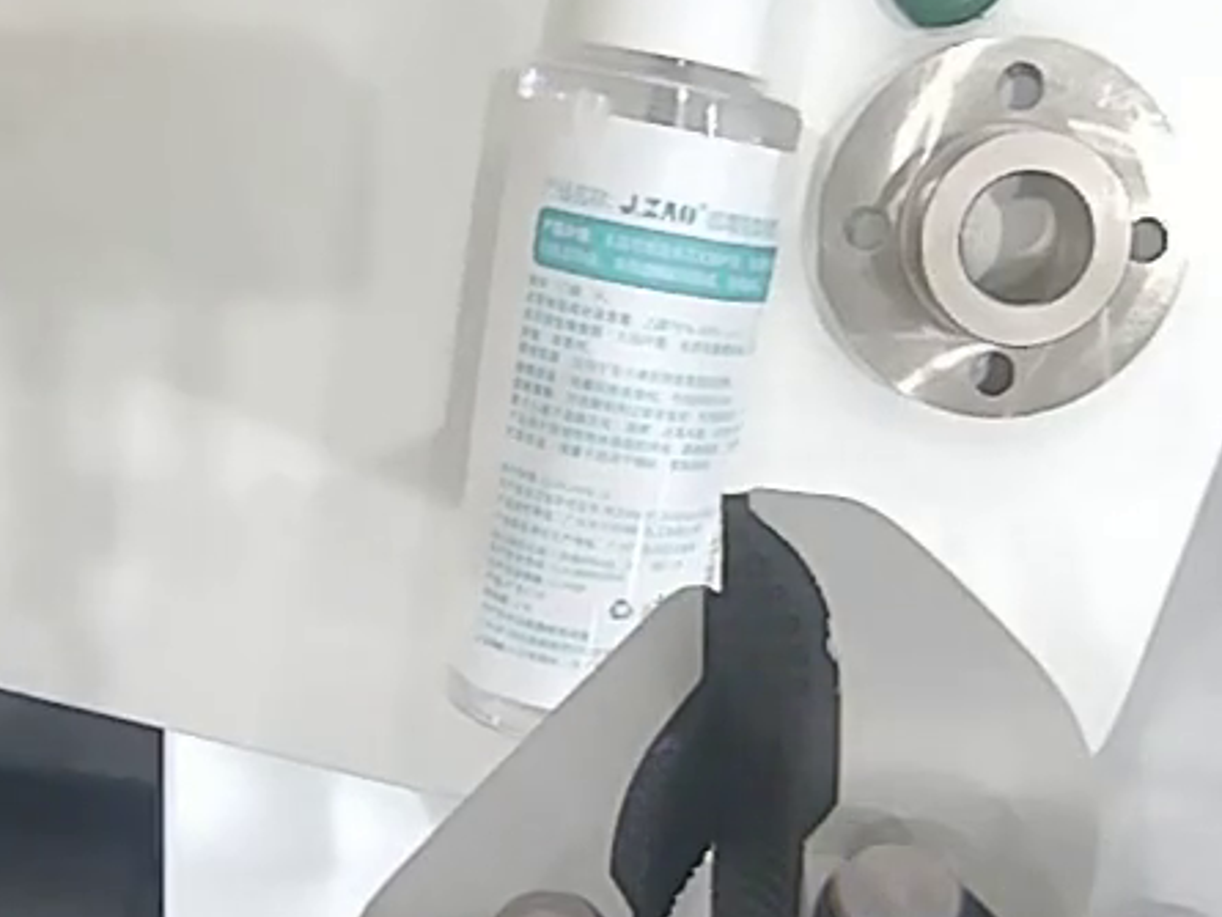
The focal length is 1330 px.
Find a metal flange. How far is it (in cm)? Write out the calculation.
Pixel: (998, 251)
Edge pixels: (998, 39), (998, 415)
Size in pixels = 415 - 39 = 376 px
Physical size ≈ 5.6 cm
Depth = focal length * physical size / size in pixels = 1330 * 5.6 / 376 = 19.8 cm
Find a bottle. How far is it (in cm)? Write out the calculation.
Pixel: (643, 149)
Edge pixels: (509, 183), (778, 237)
Size in pixels = sqrt((778 - 509)^2 + (237 - 183)^2) = 274 px
Physical size ≈ 3.8 cm
Depth = focal length * physical size / size in pixels = 1330 * 3.8 / 274 = 18.4 cm
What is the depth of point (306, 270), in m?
0.211
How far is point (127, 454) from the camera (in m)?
0.222
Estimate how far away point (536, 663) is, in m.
0.196
